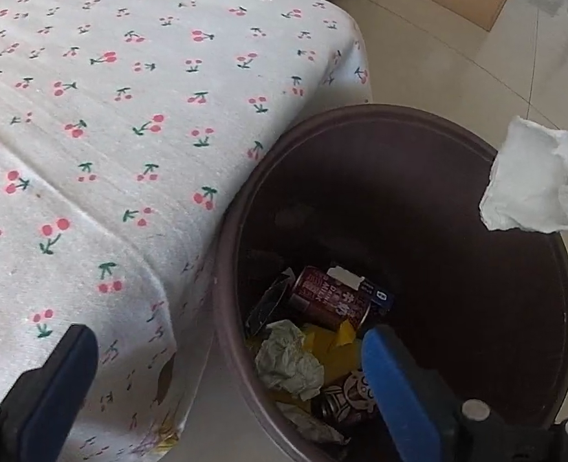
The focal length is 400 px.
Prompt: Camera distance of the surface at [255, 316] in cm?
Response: 41.7 cm from the camera.

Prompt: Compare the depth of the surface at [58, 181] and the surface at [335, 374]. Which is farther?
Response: The surface at [335, 374] is the farther one.

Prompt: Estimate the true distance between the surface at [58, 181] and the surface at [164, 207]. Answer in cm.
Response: I get 5.6 cm.

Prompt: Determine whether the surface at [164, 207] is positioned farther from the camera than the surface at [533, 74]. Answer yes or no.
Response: No.

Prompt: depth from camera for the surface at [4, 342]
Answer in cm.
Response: Its depth is about 12.4 cm.

